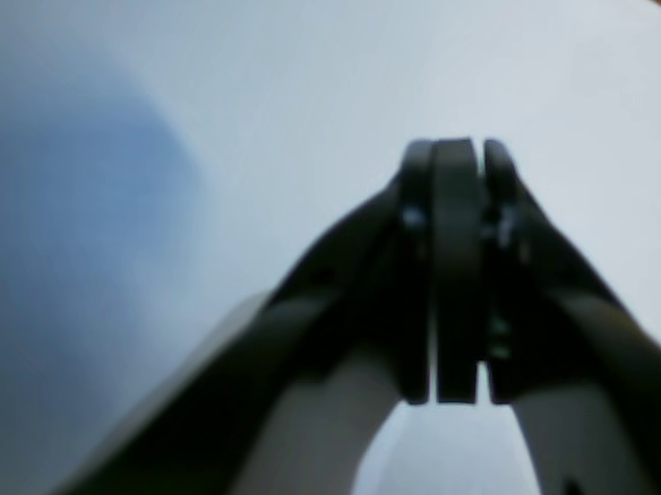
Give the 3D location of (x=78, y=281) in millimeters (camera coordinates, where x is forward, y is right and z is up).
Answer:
(182, -66, -9)

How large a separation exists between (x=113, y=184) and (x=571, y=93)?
0.149 metres

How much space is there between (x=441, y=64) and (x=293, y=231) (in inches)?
3.01

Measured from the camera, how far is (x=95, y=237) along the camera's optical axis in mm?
185

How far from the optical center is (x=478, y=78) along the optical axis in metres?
0.203

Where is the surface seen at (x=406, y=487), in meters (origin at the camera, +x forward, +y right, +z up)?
(0.176, 0.022, -0.068)

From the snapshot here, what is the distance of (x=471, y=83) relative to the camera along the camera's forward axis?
203mm

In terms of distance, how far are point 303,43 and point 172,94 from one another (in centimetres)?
4.4

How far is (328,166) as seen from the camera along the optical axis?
0.193 m

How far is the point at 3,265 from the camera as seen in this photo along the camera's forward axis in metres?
0.182

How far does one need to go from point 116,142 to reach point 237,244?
0.046 meters

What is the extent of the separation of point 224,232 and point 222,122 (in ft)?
0.114

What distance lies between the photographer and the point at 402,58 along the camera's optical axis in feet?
0.668

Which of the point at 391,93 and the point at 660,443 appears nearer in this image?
the point at 660,443

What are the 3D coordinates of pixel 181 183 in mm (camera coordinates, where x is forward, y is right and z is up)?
(189, -42, 19)

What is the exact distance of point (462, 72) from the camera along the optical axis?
204 mm

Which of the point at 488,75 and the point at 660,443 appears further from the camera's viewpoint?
the point at 488,75

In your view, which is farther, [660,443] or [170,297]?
[170,297]

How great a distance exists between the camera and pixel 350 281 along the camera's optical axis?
83mm

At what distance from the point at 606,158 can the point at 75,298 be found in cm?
16.7

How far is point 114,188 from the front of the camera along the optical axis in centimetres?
18.9
